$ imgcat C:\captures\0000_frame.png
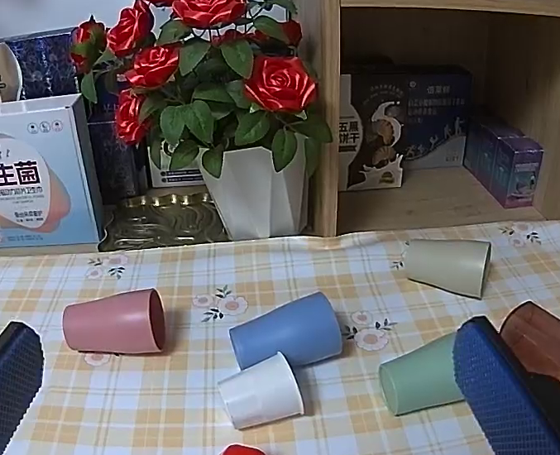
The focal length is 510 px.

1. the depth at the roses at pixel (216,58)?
54.0 cm
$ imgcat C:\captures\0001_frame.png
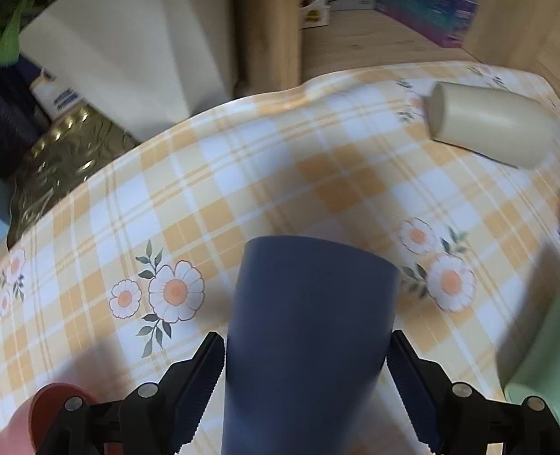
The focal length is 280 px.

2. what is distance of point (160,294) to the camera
15.8 cm
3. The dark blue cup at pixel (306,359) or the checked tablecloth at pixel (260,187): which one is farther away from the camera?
the checked tablecloth
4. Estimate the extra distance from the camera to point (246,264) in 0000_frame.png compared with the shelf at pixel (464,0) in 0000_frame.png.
12.0 cm
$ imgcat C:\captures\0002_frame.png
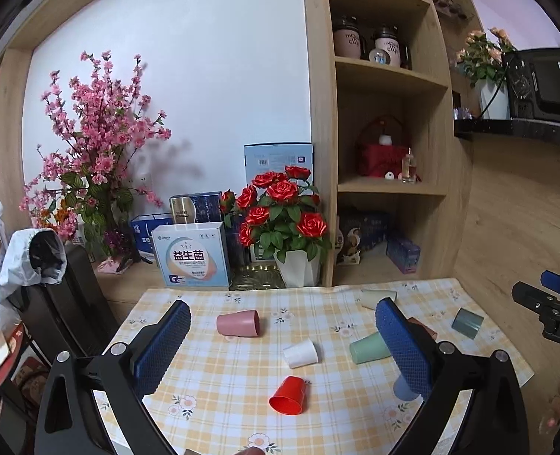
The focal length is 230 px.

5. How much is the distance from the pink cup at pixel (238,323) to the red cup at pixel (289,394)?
23.9 cm
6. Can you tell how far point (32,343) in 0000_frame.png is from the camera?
10.6 cm
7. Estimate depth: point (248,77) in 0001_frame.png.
23.4 cm
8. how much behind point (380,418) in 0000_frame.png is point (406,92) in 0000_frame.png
37.1 cm
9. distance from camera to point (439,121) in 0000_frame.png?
95.0 cm
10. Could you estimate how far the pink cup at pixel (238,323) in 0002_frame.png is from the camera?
53.1 cm
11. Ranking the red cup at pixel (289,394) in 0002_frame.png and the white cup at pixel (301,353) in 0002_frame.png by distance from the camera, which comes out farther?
the white cup
